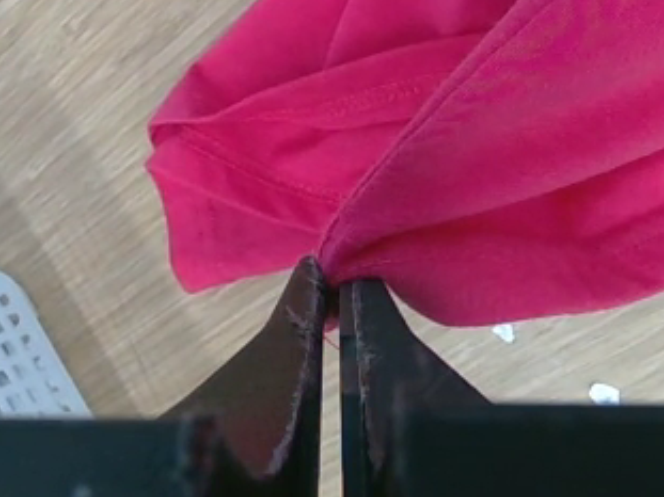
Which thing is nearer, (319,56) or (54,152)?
(319,56)

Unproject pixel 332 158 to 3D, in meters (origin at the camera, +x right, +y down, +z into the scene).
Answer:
(0.000, -0.032, 0.297)

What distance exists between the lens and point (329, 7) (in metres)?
0.287

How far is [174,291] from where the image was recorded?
35.0 cm

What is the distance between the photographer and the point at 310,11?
0.290m

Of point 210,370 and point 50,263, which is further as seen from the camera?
point 50,263

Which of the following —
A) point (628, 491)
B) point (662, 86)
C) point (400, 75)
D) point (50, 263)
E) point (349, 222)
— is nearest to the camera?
point (628, 491)

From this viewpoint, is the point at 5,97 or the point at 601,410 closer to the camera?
the point at 601,410

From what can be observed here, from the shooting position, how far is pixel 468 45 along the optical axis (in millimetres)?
265

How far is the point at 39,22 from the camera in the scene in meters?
0.349

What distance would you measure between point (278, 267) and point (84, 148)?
103 millimetres

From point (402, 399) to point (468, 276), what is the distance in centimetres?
10.4

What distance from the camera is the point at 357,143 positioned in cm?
29.3

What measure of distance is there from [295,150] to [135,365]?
0.129 m

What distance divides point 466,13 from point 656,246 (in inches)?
3.72

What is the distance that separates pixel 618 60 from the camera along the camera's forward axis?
0.598 feet

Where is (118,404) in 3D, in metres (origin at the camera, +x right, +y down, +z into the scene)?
(-0.093, 0.067, 0.376)

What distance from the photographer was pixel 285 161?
1.000ft

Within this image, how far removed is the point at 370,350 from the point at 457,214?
83 millimetres

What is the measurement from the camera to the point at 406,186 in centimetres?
16.6

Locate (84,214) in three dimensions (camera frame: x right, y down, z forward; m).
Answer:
(-0.106, -0.015, 0.361)

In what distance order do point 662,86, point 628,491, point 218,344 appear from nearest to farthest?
point 628,491 → point 662,86 → point 218,344

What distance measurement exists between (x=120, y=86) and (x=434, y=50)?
138 mm
